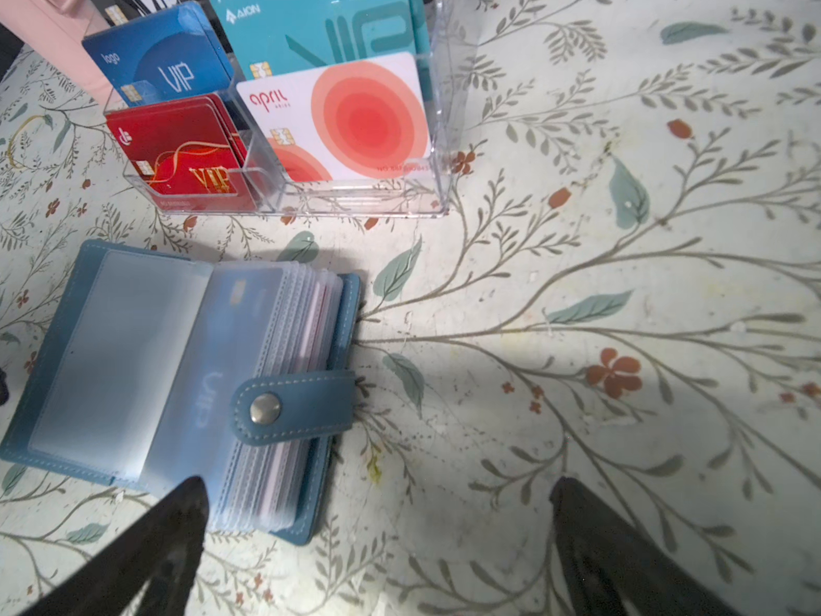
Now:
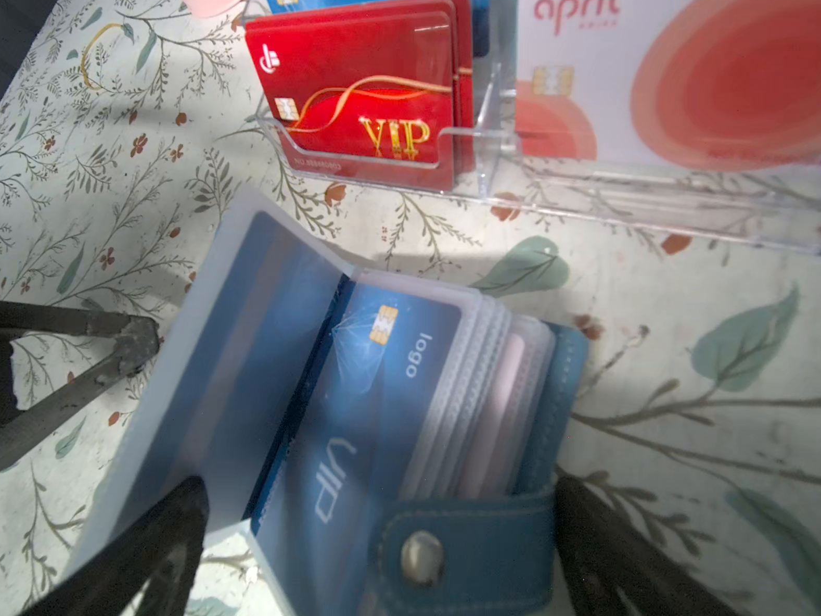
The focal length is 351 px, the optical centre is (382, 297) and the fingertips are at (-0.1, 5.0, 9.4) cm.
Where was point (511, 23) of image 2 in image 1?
[245, 107]
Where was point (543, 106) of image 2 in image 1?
[288, 151]
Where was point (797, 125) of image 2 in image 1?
[396, 149]
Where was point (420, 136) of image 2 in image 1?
[226, 176]
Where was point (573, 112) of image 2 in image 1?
[304, 153]
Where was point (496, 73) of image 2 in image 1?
[254, 135]
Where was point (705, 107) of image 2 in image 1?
[355, 144]
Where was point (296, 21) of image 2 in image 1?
[135, 112]
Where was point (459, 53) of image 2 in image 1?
[226, 125]
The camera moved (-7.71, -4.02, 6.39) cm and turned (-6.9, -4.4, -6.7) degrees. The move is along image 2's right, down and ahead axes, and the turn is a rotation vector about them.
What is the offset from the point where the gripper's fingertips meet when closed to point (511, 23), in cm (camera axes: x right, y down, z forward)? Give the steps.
Same point in image 1: (245, 107)
Lens distortion: small
Corrected for the turn = (245, 107) rotated by (6.9, 4.4, 6.7) degrees = (292, 40)
Shift in x = 292 − 511 = -219 px
Pixels from centre = 292 − 382 = -90 px
Depth = (focal length × move right − pixels from centre × move ahead) ÷ shift = (351 × (-7.71) − (-90) × 6.39) ÷ (-219) = (-2706.21 − (-575.1)) ÷ (-219) = -2131.11 ÷ (-219) = 9.7 cm
Right of the camera ≈ 3.6 cm
Down from the camera ≈ -7.1 cm
Offset = (right, down, depth) − fingertips = (3.6, -7.1, 9.7) − (-0.1, 5.0, 9.4) = (3.7, -12.1, 0.3) cm
Between the fingers? no
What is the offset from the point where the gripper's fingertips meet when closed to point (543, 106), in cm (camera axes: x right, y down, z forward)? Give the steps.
Same point in image 1: (288, 151)
Lens distortion: small
Corrected for the turn = (288, 151) rotated by (6.9, 4.4, 6.7) degrees = (332, 92)
Shift in x = 332 − 543 = -211 px
Pixels from centre = 332 − 382 = -50 px
Depth = (focal length × move right − pixels from centre × move ahead) ÷ shift = (351 × (-7.71) − (-50) × 6.39) ÷ (-211) = (-2706.21 − (-319.5)) ÷ (-211) = -2386.71 ÷ (-211) = 11.3 cm
Right of the camera ≈ 5.2 cm
Down from the camera ≈ -5.8 cm
Offset = (right, down, depth) − fingertips = (5.2, -5.8, 11.3) − (-0.1, 5.0, 9.4) = (5.3, -10.8, 1.9) cm
Between the fingers? no
